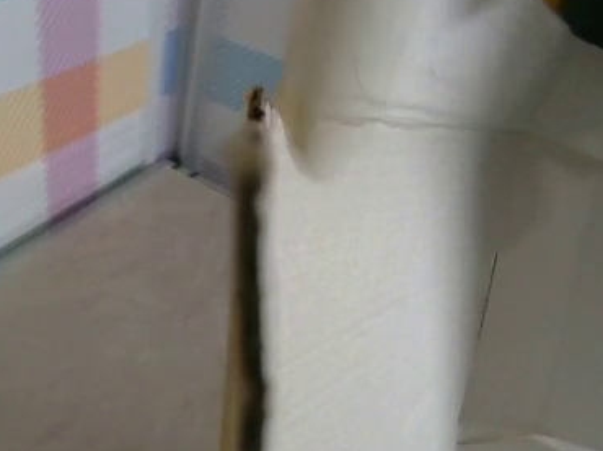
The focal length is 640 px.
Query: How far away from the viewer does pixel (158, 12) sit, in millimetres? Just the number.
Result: 775
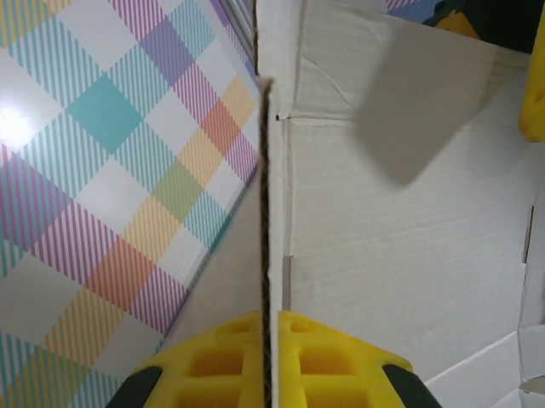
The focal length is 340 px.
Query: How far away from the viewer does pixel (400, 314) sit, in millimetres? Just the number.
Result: 165
